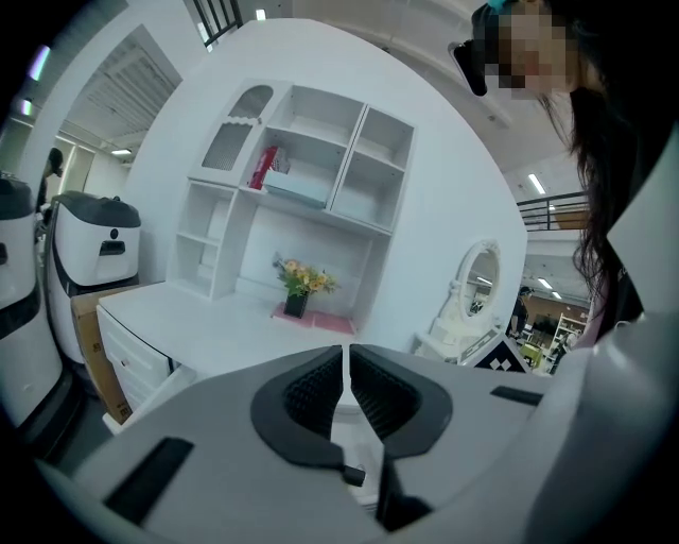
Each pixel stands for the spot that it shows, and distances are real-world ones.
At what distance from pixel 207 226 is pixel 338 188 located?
778mm

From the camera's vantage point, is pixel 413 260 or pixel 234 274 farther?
pixel 413 260

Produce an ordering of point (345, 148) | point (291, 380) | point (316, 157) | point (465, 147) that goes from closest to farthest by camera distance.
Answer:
point (291, 380) < point (345, 148) < point (316, 157) < point (465, 147)

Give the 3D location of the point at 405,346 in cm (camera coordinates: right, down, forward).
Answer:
(46.3, 55.9, 105.5)

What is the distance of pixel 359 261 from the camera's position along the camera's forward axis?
921 millimetres

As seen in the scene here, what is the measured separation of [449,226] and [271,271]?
1206 mm

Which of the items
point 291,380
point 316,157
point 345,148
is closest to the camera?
point 291,380

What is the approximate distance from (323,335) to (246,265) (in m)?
0.575

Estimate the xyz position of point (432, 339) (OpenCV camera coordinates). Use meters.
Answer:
(0.622, 0.479, 0.970)

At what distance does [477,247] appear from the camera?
1.039 m

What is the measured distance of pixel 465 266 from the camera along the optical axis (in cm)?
102.3

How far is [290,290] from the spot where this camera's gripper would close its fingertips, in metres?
0.592

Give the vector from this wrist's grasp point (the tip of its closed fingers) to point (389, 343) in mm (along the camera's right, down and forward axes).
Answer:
(322, 455, 913)

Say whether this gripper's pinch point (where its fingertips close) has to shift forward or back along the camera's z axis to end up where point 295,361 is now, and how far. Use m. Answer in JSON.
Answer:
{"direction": "back", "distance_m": 0.029}

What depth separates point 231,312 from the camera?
0.580m

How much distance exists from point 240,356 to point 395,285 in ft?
2.861

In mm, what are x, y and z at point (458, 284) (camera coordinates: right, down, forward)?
(857, 105, 1024)

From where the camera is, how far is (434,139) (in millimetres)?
897

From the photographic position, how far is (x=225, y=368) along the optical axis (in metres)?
0.316

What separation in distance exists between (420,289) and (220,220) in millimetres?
1321

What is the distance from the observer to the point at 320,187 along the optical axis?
0.551 m

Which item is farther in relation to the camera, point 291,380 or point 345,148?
point 345,148

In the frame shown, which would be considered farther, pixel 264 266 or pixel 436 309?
pixel 436 309

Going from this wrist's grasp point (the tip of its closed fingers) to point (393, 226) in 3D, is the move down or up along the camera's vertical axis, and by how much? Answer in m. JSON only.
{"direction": "up", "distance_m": 0.245}

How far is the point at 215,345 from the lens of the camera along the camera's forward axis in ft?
1.222

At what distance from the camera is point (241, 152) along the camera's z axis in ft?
1.746

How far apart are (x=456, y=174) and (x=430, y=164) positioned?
0.263 m
